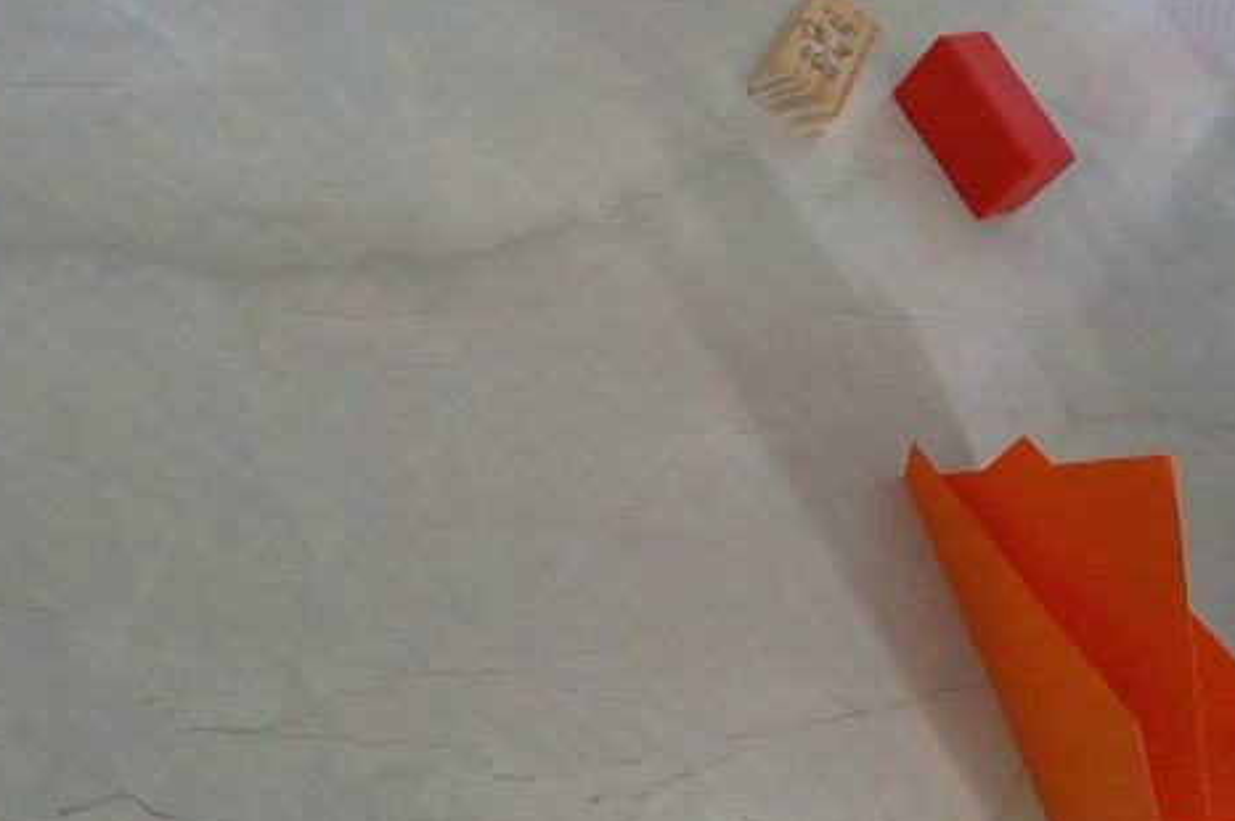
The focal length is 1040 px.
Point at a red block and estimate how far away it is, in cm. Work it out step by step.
Location: (981, 120)
Edge pixels: (928, 49), (1034, 198)
Apparent size = √((1034 − 928)² + (198 − 49)²) = 183 px
True size ≈ 6.5 cm
Depth = focal length × true size ÷ apparent size = 1040 × 6.5 ÷ 183 = 36.9 cm
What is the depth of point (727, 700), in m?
0.249
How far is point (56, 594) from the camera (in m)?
0.194
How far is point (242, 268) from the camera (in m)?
0.239
